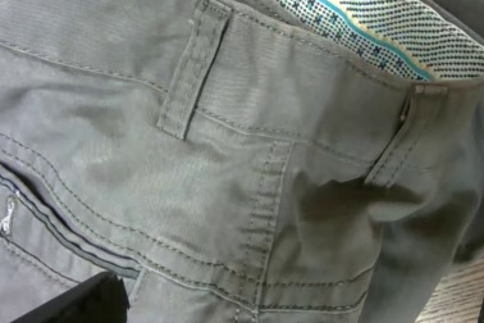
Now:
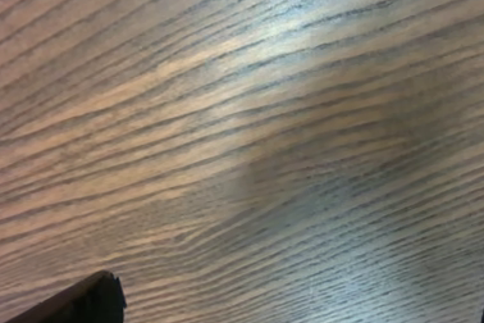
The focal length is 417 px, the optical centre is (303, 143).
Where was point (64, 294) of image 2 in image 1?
on the gripper
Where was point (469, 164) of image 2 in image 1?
out of view
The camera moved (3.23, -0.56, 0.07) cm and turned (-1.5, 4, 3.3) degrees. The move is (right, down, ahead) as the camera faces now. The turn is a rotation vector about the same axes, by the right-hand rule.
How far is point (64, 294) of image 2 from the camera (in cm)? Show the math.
Same point in image 1: it moves with the camera, so can't triangulate
Estimated depth ≈ 7.8 cm
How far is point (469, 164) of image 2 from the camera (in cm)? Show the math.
Same point in image 1: out of view, so can't triangulate
Estimated depth ≈ 17.5 cm
